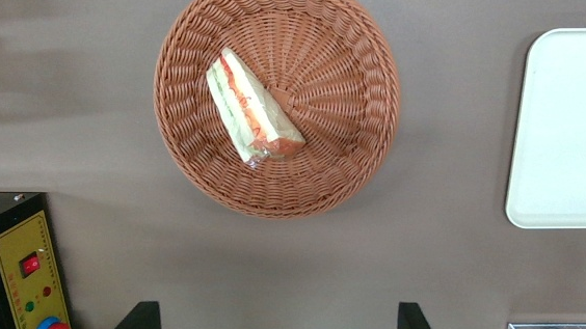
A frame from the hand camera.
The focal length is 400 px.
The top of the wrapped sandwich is 13.3 centimeters above the tabletop.
